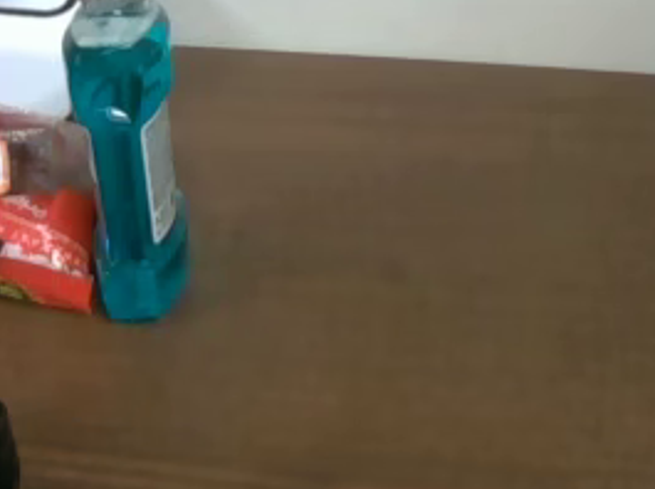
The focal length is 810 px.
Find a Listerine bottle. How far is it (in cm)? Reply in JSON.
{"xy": [119, 30], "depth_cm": 30.1}
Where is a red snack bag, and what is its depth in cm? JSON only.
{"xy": [3, 245], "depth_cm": 34.7}
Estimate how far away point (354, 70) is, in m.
0.61
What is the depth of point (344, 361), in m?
0.34
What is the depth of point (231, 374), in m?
0.33
